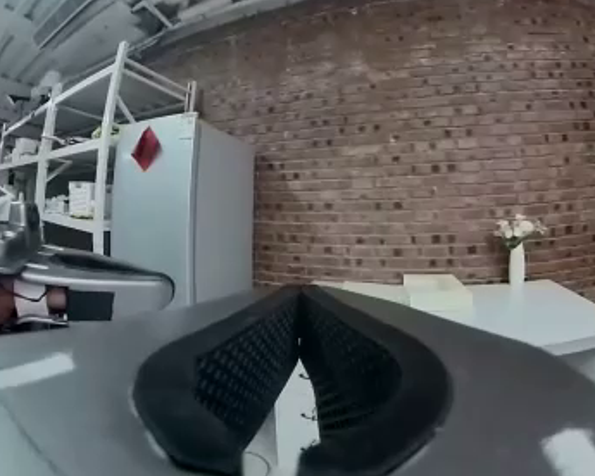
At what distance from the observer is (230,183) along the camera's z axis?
1201 millimetres

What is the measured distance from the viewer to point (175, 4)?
119.7 centimetres

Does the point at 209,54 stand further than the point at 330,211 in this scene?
Yes

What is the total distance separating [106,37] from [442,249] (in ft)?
9.397

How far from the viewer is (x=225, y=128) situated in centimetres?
151.9

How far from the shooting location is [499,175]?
1035 millimetres

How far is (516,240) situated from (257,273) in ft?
4.376

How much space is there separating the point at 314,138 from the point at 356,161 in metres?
0.262

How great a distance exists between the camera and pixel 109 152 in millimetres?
1102

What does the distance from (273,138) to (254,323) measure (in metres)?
1.459

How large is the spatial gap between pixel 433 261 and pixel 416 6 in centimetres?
141.6

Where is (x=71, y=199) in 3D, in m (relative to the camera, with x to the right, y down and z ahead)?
(-1.415, -0.157, 1.350)

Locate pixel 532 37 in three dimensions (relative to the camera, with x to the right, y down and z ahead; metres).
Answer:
(1.285, -0.980, 0.810)

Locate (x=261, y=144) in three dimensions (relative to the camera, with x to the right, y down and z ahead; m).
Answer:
(-0.218, -0.541, 1.444)

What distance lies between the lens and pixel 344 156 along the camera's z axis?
1.288 m

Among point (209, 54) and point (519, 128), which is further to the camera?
point (209, 54)

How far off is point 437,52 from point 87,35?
2663 millimetres

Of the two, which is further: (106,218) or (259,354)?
(106,218)

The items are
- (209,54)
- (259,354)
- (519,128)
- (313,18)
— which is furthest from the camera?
(209,54)

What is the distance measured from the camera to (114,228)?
1.102 m

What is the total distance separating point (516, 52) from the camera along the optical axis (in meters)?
0.869

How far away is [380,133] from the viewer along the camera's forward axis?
1204 millimetres

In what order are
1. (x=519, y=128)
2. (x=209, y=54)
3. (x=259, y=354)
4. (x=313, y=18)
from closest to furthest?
(x=259, y=354) < (x=519, y=128) < (x=313, y=18) < (x=209, y=54)
